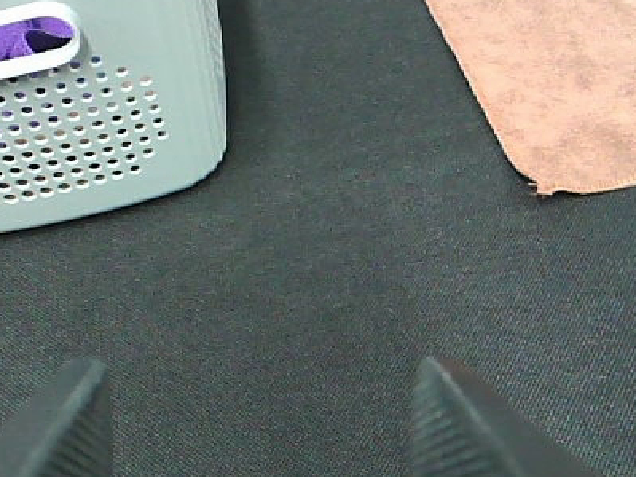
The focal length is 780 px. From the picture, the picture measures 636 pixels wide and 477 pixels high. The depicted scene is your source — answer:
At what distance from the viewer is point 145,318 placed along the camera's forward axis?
42.3cm

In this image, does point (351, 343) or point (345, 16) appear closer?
point (351, 343)

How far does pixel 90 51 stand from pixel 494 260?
23.7 cm

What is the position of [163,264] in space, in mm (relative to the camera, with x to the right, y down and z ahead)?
(-88, 15, 444)

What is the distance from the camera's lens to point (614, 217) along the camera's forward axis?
44.8cm

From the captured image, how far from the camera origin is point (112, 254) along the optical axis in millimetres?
451

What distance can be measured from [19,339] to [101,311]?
4.5 cm

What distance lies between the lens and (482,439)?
0.10 m

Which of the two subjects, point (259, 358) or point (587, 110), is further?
point (587, 110)

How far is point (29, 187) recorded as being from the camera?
1.413 ft

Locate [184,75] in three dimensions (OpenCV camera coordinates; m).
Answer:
(-0.070, -0.085, 0.405)

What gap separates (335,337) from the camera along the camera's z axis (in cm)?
41.1

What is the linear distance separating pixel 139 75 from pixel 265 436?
0.19 m

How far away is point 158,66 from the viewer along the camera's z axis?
391mm

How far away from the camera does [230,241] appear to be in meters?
0.45

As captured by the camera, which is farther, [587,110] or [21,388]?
[587,110]

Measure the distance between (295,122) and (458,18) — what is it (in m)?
0.15

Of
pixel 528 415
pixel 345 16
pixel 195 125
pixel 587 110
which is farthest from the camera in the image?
pixel 345 16

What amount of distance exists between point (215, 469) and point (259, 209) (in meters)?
0.16

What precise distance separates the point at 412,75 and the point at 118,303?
0.807 ft

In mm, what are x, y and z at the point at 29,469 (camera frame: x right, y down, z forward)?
(-31, 25, 85)

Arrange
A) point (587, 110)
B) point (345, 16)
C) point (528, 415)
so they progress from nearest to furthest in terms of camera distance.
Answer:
point (528, 415) → point (587, 110) → point (345, 16)

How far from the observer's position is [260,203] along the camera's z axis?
46.8 cm
